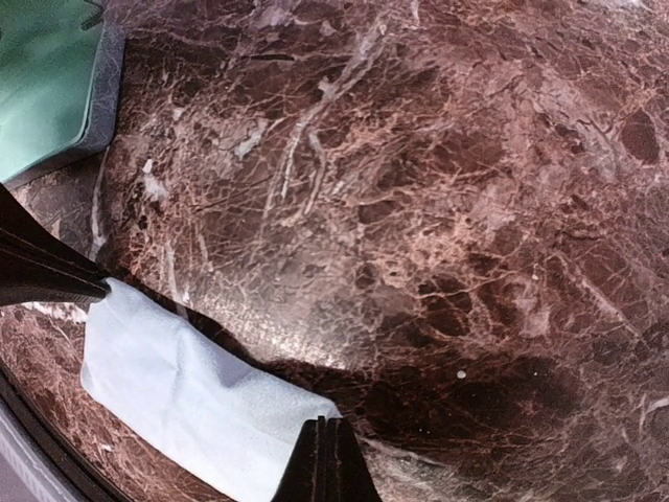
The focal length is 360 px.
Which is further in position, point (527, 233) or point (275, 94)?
point (275, 94)

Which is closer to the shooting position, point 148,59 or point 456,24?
point 456,24

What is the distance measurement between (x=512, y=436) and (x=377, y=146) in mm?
101

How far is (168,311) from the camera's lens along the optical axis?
129mm

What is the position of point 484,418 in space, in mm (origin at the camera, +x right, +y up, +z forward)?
(50, -52, 96)

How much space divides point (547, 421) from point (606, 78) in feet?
0.364

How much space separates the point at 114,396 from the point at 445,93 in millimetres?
183

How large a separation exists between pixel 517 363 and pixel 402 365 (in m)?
0.036

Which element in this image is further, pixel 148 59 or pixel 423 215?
pixel 148 59

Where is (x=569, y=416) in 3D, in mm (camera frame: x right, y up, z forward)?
(78, -52, 87)

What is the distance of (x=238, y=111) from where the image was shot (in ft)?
0.385

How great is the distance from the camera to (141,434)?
13.7 cm

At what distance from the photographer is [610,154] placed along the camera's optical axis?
0.082 meters

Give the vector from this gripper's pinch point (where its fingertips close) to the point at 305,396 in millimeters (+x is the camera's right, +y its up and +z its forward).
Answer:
(-7, 5, 16)

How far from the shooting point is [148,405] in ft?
0.431

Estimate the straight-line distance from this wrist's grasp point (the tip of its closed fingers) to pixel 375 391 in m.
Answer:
0.022

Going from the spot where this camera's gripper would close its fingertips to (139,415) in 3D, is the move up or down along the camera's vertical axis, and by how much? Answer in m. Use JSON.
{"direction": "down", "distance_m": 0.021}

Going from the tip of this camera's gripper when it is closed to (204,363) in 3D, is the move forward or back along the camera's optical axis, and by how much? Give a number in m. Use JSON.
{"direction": "forward", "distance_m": 0.025}

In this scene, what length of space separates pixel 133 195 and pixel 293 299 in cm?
8.2

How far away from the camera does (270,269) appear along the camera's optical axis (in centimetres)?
11.5

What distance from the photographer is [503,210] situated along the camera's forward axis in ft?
0.307

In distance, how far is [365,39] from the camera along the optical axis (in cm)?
10.3

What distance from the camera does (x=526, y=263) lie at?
9.2 centimetres

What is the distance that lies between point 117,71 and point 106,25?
24mm

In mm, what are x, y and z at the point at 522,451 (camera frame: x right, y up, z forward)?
(64, -65, 92)
